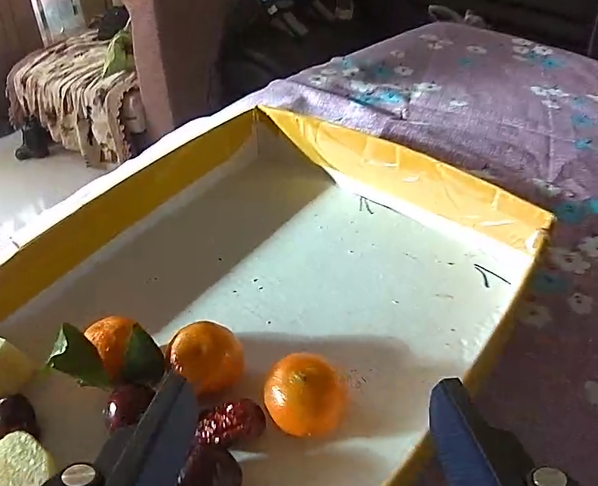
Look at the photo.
Pixel column 419, row 393 appears at a camera distance of 19.6 cm.
The z-distance from the camera to pixel column 594, row 46 is 101.9 cm.
Measured from the camera, pixel column 53, row 288 is 25.7 cm away.
Measured from the camera, pixel column 165, row 154 is 29.2 cm away.
The distance between the lens and pixel column 550, row 286 is 23.6 cm.
Taking pixel column 558, row 429 as the reference, pixel column 174, row 120 is farther away by 116.6 cm.
